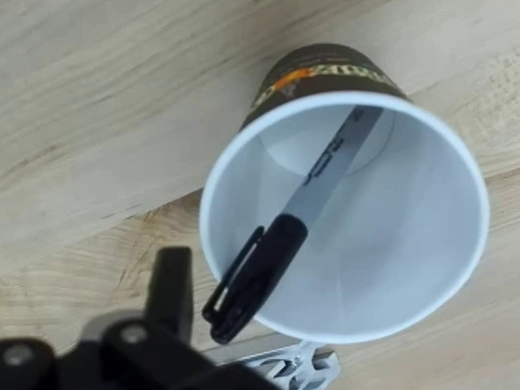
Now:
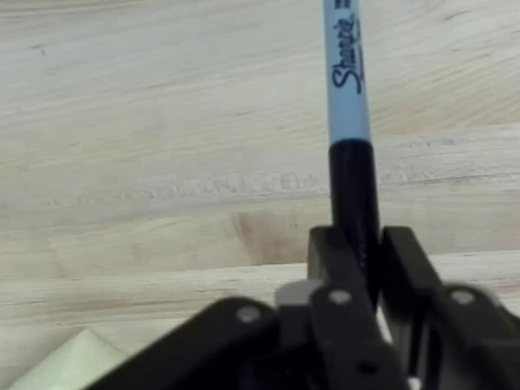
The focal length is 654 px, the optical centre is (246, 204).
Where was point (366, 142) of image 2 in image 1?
moved
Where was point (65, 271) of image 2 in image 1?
out of view
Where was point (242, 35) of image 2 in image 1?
out of view
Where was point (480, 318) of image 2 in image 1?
on the gripper
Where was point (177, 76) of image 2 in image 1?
out of view
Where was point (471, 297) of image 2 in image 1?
on the gripper
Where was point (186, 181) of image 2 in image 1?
out of view
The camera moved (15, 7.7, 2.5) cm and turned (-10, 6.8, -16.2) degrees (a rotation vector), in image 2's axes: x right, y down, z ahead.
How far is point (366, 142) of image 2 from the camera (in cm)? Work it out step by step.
Same point in image 1: it moved, so can't triangulate
Depth by eye ≈ 17.9 cm
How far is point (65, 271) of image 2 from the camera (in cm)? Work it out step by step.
Same point in image 1: out of view, so can't triangulate
Depth by eye ≈ 42.1 cm
